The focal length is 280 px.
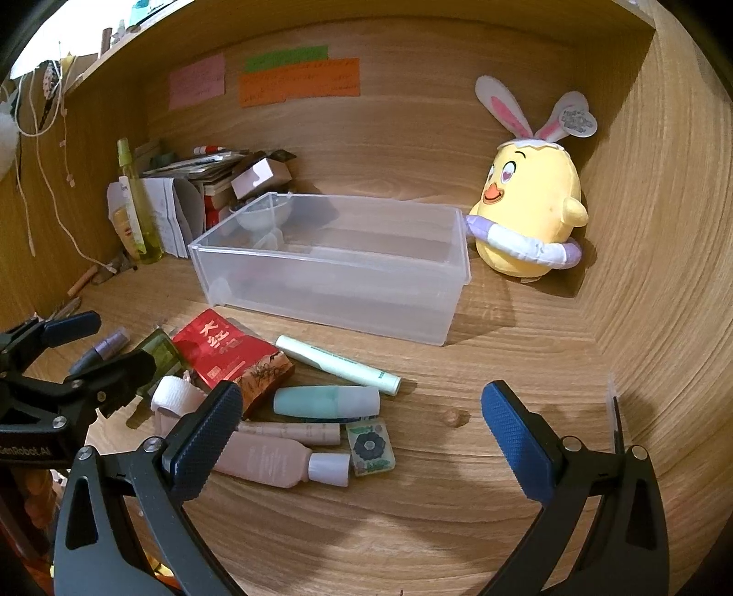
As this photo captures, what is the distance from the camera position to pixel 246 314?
27.8 cm

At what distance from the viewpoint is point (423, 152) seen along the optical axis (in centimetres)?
37.3

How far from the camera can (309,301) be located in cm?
24.8

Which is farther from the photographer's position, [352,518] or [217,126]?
[217,126]

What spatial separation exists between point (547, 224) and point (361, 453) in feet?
0.90

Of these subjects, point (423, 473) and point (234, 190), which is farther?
point (234, 190)

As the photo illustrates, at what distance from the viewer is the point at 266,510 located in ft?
0.43

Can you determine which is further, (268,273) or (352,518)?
(268,273)

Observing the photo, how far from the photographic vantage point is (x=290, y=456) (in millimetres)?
149

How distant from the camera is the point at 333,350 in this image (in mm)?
241

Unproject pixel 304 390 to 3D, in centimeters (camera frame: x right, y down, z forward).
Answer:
(-3.9, 5.9, 18.4)

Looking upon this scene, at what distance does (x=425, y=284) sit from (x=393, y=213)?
16.1cm

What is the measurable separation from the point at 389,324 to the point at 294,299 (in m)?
0.09

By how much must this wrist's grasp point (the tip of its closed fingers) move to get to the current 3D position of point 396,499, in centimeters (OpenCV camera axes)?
(2.1, 8.2, 1.1)

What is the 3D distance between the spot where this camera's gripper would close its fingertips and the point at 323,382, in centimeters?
9.4

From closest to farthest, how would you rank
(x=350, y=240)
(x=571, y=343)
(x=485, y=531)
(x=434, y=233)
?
1. (x=485, y=531)
2. (x=571, y=343)
3. (x=434, y=233)
4. (x=350, y=240)

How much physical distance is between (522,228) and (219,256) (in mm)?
303

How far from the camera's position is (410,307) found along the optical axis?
22.2 cm

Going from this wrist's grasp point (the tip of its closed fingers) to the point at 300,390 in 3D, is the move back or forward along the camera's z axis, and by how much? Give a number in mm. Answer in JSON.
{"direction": "forward", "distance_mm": 55}

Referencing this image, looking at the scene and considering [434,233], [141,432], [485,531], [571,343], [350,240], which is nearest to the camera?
[485,531]

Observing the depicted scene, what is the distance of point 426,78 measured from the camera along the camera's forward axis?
0.30 meters

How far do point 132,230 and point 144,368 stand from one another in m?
0.38

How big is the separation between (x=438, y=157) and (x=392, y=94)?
119mm

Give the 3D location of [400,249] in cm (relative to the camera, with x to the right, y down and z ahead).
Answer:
(5.1, -7.1, 36.2)

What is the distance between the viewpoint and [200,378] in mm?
187

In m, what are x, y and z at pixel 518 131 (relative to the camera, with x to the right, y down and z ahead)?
(0.209, -0.229, 0.281)

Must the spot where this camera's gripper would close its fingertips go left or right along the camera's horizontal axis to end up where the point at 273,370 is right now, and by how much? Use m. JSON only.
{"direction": "left", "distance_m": 0.063}
